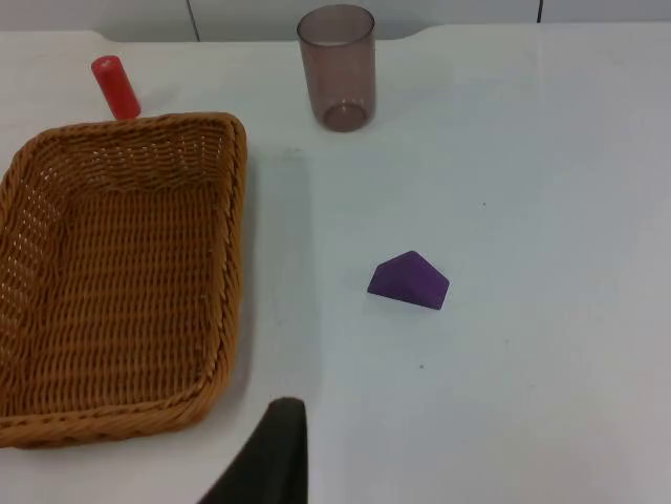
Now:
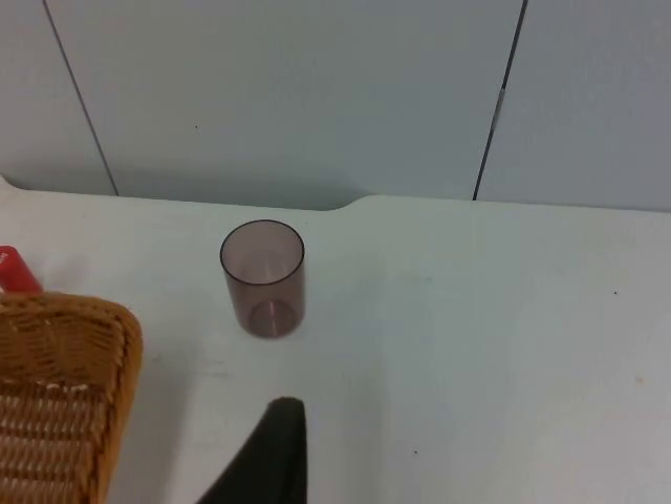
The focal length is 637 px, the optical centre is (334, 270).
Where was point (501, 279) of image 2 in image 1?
[567, 79]
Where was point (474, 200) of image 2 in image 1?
[539, 22]
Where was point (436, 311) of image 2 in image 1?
[503, 105]
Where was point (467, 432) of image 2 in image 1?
[534, 188]
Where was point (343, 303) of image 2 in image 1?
[411, 105]
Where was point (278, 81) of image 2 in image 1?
out of view
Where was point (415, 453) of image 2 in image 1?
[483, 205]
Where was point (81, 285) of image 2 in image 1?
[171, 102]
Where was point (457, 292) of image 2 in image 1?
[523, 91]
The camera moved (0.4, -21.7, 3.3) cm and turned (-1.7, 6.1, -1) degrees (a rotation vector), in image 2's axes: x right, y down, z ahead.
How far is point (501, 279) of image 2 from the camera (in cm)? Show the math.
In image 1: (567, 79)
Lens distortion: small
Without the rotation = (567, 79) rotated by (1.7, -6.1, 1) degrees = (498, 68)
Parallax in y = 68 − 279 = -211 px
Pixels from centre = 68 − 270 = -202 px
Depth = (focal length × move down − pixels from centre × move ahead) / parallax = (637 × (-21.7) − (-202) × 3.3) / (-211) = (-13822.9 − (-666.6)) / (-211) = -13156.3 / (-211) = 62.4 cm
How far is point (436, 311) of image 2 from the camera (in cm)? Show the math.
In image 1: (503, 105)
Lens distortion: small
Without the rotation = (503, 105) rotated by (1.7, -6.1, 1) degrees = (436, 91)
Parallax in y = 91 − 311 = -220 px
Pixels from centre = 91 − 270 = -179 px
Depth = (focal length × move down − pixels from centre × move ahead) / parallax = (637 × (-21.7) − (-179) × 3.3) / (-220) = (-13822.9 − (-590.7)) / (-220) = -13232.2 / (-220) = 60.1 cm
